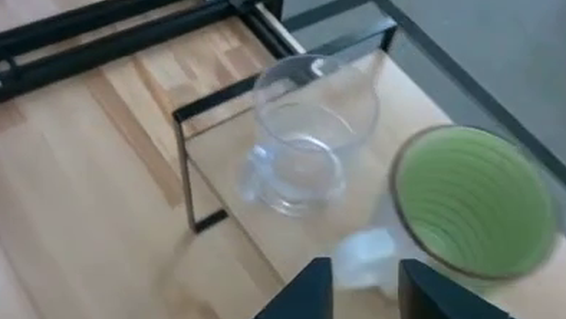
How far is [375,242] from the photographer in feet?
0.764

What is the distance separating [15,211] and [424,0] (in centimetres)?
200.3

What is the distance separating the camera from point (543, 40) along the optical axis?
2.045 m

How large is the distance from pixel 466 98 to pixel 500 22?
54.6 centimetres

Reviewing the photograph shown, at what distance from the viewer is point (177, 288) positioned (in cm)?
43.6

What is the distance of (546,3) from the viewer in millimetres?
2183

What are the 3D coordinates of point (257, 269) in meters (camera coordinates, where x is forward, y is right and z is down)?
(0.452, -0.024, 0.107)

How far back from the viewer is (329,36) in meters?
1.897

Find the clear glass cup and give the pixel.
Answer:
(305,142)

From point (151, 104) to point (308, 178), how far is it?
276mm

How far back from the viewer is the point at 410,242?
0.214m

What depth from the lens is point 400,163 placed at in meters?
0.229

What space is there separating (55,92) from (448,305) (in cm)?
55.1

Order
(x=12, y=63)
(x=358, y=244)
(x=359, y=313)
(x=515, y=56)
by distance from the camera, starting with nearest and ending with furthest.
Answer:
(x=358, y=244) → (x=359, y=313) → (x=12, y=63) → (x=515, y=56)

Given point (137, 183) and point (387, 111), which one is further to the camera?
point (137, 183)

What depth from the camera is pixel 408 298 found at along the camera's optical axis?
0.094 m

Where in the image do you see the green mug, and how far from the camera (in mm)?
(471, 200), 247 mm

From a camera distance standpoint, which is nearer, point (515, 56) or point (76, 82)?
point (76, 82)

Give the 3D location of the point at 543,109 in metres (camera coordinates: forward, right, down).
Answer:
(1.819, 1.064, -0.205)
